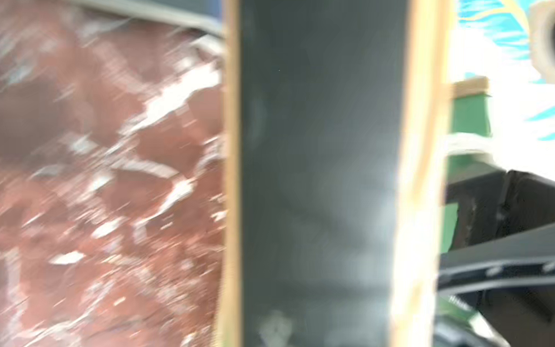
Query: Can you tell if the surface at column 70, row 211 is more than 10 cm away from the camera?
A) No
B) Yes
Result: B) Yes
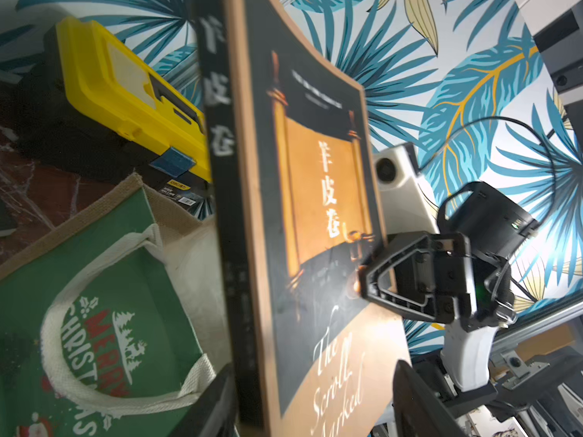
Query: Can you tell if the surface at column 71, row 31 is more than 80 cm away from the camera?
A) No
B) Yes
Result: A) No
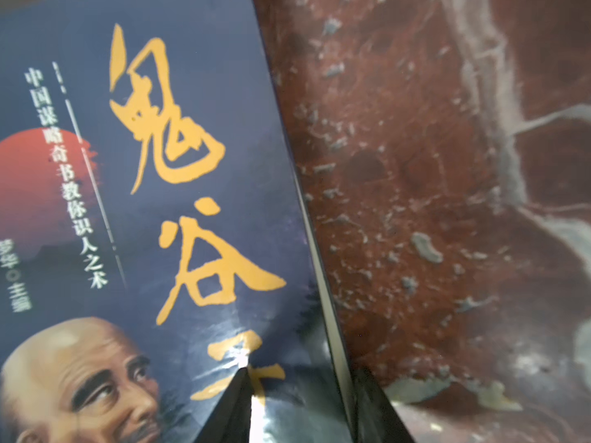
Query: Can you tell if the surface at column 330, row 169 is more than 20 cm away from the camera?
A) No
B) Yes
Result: A) No
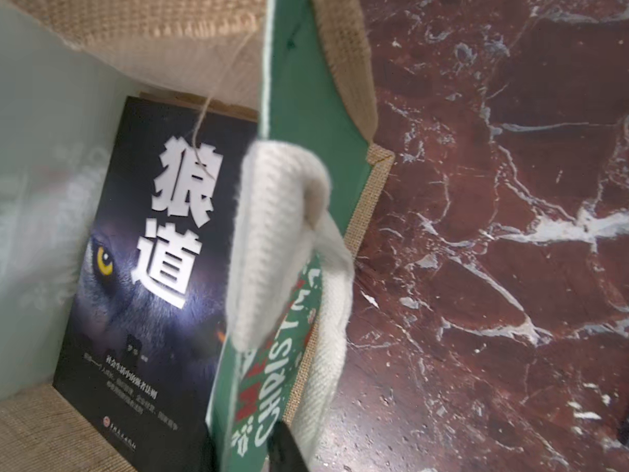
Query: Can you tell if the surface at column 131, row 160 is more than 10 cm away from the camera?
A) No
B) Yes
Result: B) Yes
